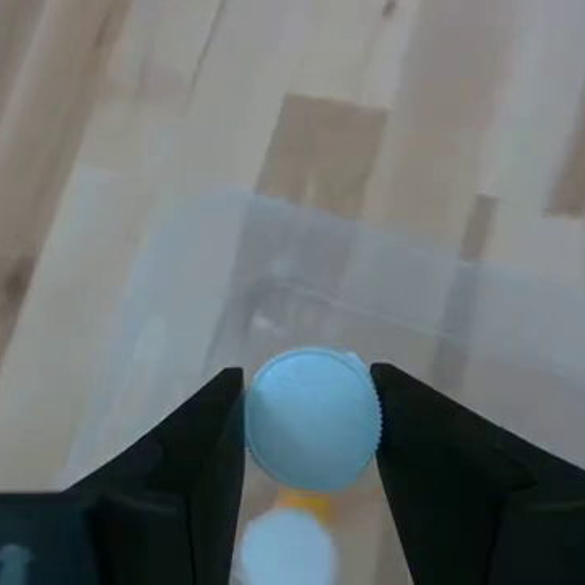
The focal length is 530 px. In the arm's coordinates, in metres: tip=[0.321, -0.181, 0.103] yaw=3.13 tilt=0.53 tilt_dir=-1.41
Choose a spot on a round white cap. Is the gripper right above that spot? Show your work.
Round white cap: at (311, 398)
Where the gripper would land: (305, 389)
Offset right in the picture: about 0.001 m
Offset up in the picture: about -0.001 m
Picture right, in the arm's axes = (cos(yaw), sin(yaw)) = (cos(3.13), sin(3.13)) = (-1.000, 0.012)
Picture up, in the arm's axes = (-sin(yaw), cos(yaw)) = (-0.012, -1.000)
Move = offset right * picture right + offset up * picture up = 0.001 * (-1.000, 0.012) + (-0.001) * (-0.012, -1.000) = (-0.001, 0.001) m
Goal = tip + move = (0.321, -0.181) + (-0.001, 0.001) = (0.320, -0.180) m
Distance to move = sqrt((-0.001)^2 + 0.001^2) = 0.001 m
Lined up (within 0.02 m)? 0.001 < 0.02, so yes
